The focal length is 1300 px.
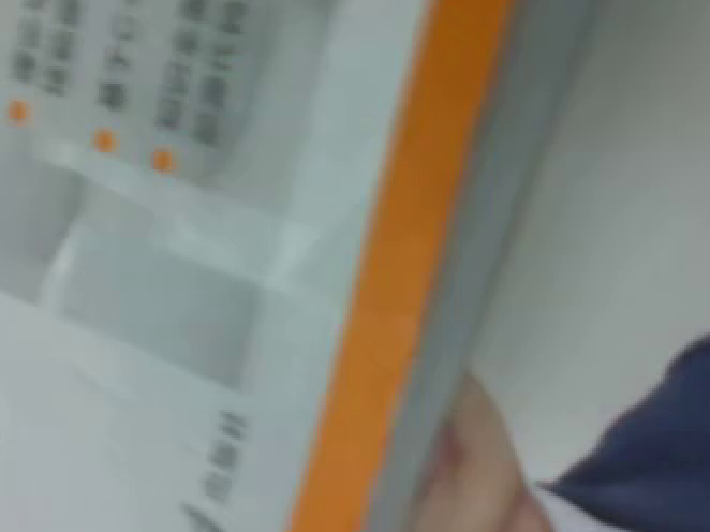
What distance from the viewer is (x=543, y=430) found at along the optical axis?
147 millimetres

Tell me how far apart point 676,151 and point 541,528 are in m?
0.04

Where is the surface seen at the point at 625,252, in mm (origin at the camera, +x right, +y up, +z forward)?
(29, 1, 143)

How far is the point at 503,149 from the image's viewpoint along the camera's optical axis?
5.78 inches

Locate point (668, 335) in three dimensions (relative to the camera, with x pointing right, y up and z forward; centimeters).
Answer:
(3.3, -0.7, 14.1)

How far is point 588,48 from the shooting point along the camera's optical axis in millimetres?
145

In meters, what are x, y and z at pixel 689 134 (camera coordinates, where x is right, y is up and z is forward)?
(0.035, 0.014, 0.141)

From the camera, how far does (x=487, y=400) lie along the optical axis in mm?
149

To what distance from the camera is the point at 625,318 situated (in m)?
0.14

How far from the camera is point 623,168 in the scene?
0.14 metres

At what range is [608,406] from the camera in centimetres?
14.4

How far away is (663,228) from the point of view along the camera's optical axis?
142 mm

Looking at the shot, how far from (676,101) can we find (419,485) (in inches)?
2.05

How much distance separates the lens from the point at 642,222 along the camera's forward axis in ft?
0.47
